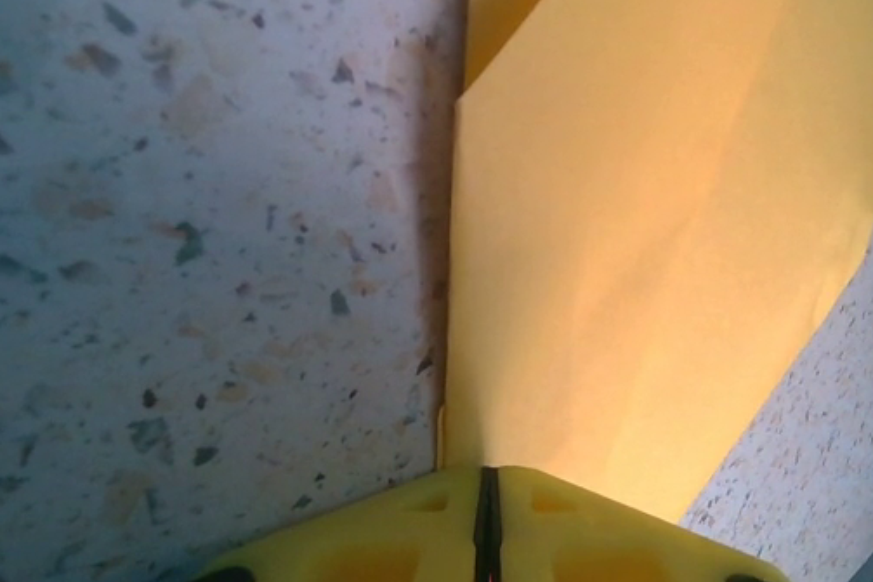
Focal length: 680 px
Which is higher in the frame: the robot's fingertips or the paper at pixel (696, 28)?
the paper at pixel (696, 28)
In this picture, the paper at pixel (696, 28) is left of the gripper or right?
right
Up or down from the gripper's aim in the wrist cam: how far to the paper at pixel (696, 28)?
5.8cm up
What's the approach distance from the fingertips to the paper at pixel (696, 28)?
about 3.1cm
